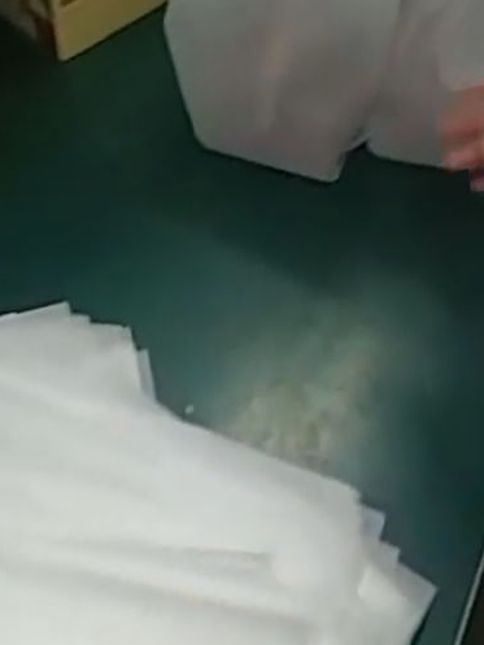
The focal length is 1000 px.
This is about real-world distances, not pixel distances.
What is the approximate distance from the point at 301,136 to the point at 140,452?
11.80 inches

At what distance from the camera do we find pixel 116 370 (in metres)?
0.705

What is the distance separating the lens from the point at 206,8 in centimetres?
71.4

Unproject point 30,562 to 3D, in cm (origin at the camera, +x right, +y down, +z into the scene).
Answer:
(-12.4, 13.9, 61.4)

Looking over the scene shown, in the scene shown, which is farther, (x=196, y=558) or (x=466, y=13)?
(x=466, y=13)

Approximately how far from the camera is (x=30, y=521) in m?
0.625

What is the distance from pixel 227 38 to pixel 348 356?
0.266 meters

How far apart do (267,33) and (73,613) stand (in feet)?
1.378

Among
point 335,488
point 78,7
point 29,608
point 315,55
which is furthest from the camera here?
point 78,7

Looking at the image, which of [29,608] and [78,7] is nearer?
[29,608]

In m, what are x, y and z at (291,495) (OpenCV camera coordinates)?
(0.032, 0.108, 0.646)

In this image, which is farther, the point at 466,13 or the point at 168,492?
the point at 466,13

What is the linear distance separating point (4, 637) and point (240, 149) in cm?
41.3

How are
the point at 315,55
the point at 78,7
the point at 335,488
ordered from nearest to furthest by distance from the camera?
the point at 335,488
the point at 315,55
the point at 78,7

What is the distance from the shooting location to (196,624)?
1.956 ft

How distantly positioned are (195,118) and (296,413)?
247 millimetres

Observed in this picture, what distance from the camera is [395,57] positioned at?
0.747 m

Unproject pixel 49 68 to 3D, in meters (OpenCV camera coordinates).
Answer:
(-0.183, -0.242, 0.935)

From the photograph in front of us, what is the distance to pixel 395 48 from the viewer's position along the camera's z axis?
2.432 ft

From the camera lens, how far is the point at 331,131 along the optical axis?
80.3 centimetres

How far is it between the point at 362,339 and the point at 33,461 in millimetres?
286

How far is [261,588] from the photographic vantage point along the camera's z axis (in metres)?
0.601

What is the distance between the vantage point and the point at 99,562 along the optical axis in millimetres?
613
